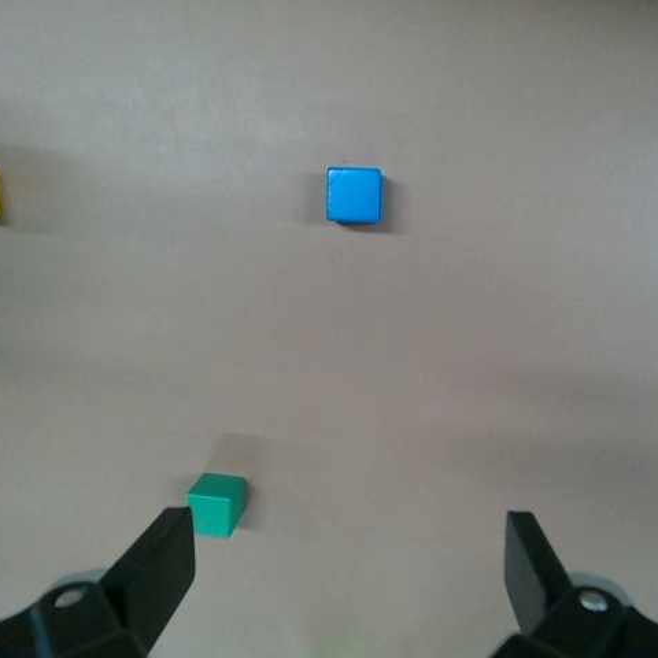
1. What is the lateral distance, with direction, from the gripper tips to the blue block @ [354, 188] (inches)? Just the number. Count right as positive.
-0.8
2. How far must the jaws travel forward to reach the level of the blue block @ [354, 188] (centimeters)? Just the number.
35.4
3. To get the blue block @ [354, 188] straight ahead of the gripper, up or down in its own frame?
up
